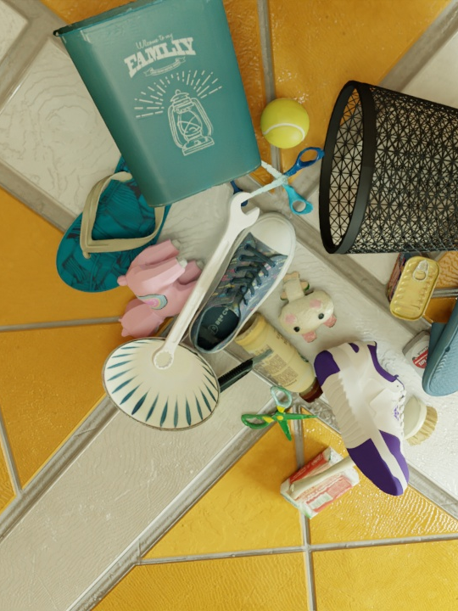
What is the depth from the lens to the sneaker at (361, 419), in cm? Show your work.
Opposite edges: (338, 344), (403, 493)
Actual size across the line of sight: about 24.7 cm
Size in pixels = sqrt((403 - 338)^2 + (493 - 344)^2) = 163 px
Focal length: about 780 px
Distance from the camera = focal length * actual size / size in pixels = 780 * 24.7 / 163 = 118.2 cm
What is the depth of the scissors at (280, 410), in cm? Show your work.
Opposite edges: (251, 428), (291, 392)
Actual size across the line of sight: about 8.6 cm
Size in pixels = sqrt((291 - 251)^2 + (428 - 392)^2) = 54 px
Distance from the camera = focal length * actual size / size in pixels = 780 * 8.6 / 54 = 124.2 cm
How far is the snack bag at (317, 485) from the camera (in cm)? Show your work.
Opposite edges: (290, 503), (350, 458)
Actual size across the line of sight: about 12.5 cm
Size in pixels = sqrt((350 - 290)^2 + (503 - 458)^2) = 75 px
Distance from the camera = focal length * actual size / size in pixels = 780 * 12.5 / 75 = 130.0 cm
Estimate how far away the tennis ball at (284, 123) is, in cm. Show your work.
Opposite edges: (284, 97), (284, 149)
Actual size across the line of sight: about 6.8 cm
Size in pixels = 149 - 97 = 52 px
Distance from the camera = focal length * actual size / size in pixels = 780 * 6.8 / 52 = 102.0 cm
